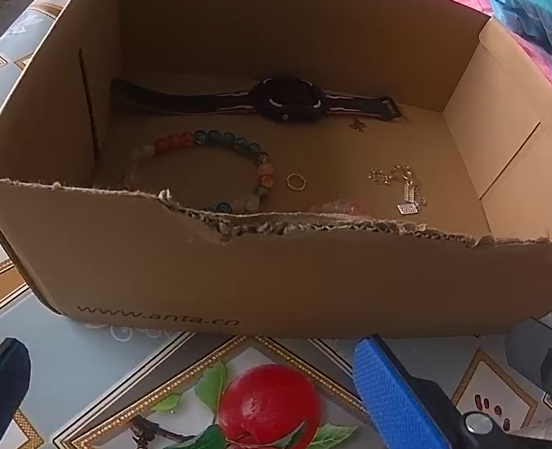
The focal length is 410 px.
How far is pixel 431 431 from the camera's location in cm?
7.3

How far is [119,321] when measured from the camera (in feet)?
0.608

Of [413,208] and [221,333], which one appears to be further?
[413,208]

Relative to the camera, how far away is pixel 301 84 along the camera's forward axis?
1.022 ft

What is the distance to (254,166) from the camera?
271 mm

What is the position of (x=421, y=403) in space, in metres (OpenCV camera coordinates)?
(0.034, 0.039, 0.081)

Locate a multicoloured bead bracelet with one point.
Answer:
[229, 154]

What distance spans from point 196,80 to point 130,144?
8.6 cm

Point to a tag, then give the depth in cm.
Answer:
(409, 208), 28.3 cm

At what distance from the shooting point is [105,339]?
18.6 cm

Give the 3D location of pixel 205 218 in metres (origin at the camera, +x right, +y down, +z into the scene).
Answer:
(-0.019, -0.002, 0.109)

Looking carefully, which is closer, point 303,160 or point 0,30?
point 303,160

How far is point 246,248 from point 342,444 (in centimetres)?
13.0

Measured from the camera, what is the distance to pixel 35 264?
0.440 ft

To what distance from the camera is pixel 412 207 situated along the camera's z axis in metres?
0.285

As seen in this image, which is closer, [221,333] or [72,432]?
[72,432]

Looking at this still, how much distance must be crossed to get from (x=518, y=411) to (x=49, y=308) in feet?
0.954

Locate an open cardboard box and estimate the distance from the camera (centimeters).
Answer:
[322, 278], 14.5 centimeters

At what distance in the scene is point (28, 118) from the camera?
0.129 m

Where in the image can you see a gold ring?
[297, 180]

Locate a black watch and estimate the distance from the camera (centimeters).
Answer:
[282,100], 29.4 centimeters

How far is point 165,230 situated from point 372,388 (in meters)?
0.075
